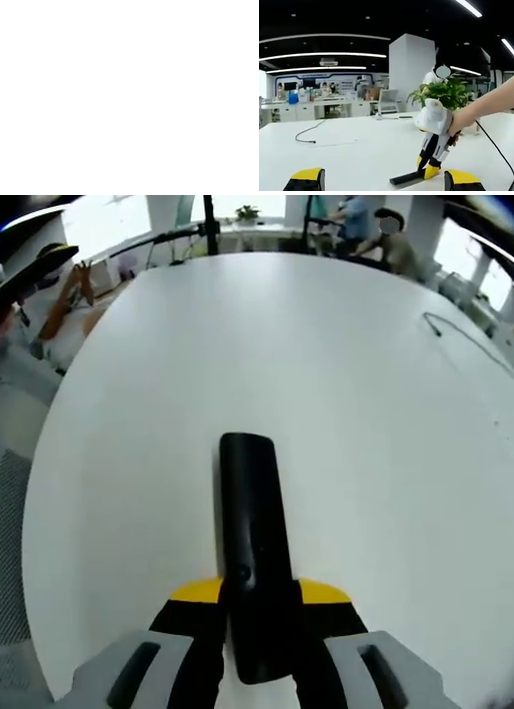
Let me know the depth of the potted plant located at (x=447, y=91). Roughly is fine. Answer in a sentence.
Answer: It's roughly 0.7 m from the lens.
Which of the black remote located at (x=406, y=178) and the spot at (x=328, y=128) is at the greater distance from the camera? Answer in a sentence.
Answer: The spot at (x=328, y=128) is further.
At what distance from the camera does the large white table located at (x=335, y=156) appear? Roughly is fine. Tell me briefly.
Answer: Around 0.4 m.
Of the spot at (x=417, y=43) and the spot at (x=296, y=140), which lies nearer to the camera? Answer in a sentence.
Answer: The spot at (x=296, y=140) sits closer.
how far away is the black remote located at (x=406, y=178) from the large white table located at (x=335, y=156)
Roughly is fine. Answer in a sentence.
Answer: They're about 0.3 m apart.
Find the distance between the spot at (x=310, y=60) and the camera. Roughly is fine. Tell me briefly.
Answer: Looks like 4.9 m.
Range to the spot at (x=332, y=114)? Roughly is fine. Tell me briefly.
Answer: 4.8 m.
Is the spot at (x=405, y=80) in excess of 7 m from the lens? (yes/no)
Answer: No
